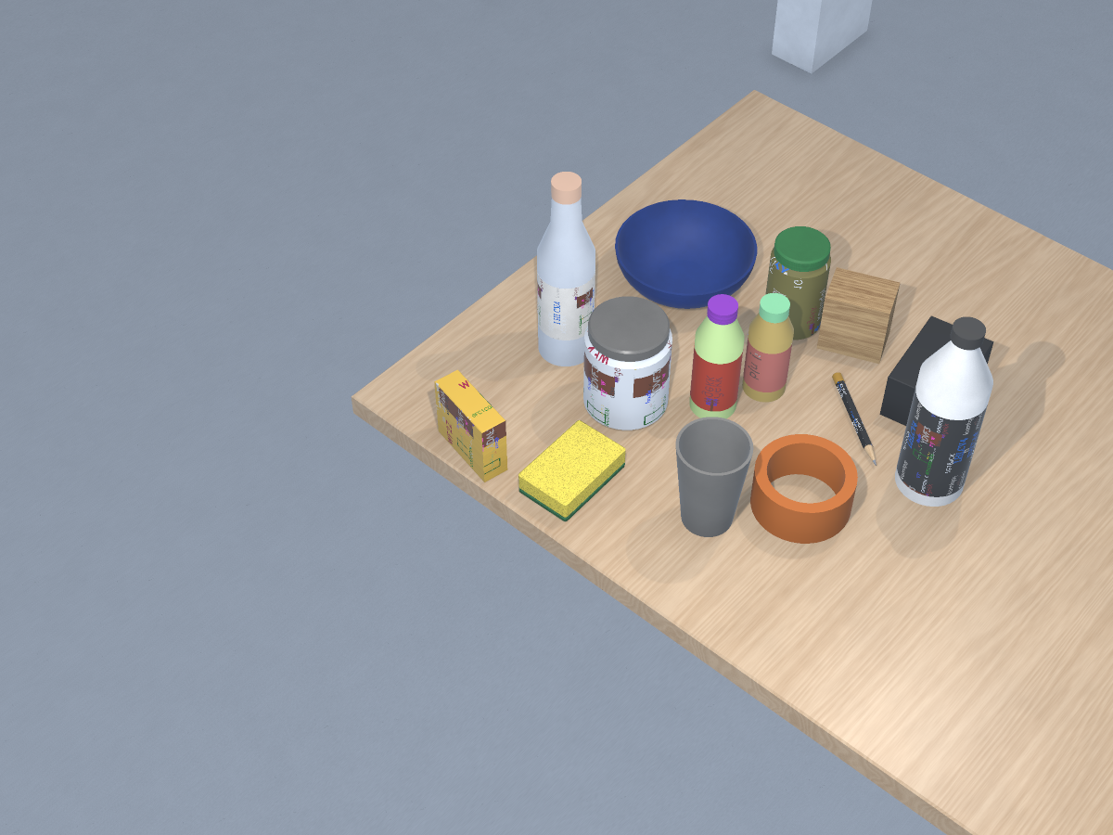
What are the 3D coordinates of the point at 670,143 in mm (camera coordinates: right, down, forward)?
(225, -543, 3213)

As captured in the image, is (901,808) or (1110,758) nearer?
(1110,758)

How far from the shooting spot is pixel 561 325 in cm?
168.9

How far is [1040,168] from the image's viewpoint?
10.364 ft

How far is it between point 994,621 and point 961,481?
0.489 feet

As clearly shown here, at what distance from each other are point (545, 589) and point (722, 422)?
3.283 ft

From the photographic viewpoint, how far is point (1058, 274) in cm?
183.0

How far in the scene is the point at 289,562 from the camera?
8.293 feet

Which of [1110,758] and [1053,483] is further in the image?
[1053,483]

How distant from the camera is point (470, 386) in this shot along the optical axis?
161.2 cm

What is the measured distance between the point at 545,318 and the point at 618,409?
13.0 cm

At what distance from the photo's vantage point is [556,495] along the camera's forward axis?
1580 millimetres

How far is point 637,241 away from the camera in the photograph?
6.008ft

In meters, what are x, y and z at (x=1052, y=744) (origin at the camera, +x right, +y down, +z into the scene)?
(0.437, 0.288, 1.428)

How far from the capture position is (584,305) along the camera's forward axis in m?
1.677

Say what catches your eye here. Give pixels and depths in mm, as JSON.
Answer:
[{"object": "bottle", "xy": [945, 417], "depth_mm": 1511}, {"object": "sponge", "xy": [571, 470], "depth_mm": 1602}]

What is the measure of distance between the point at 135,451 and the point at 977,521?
1554mm

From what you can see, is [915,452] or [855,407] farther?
[855,407]
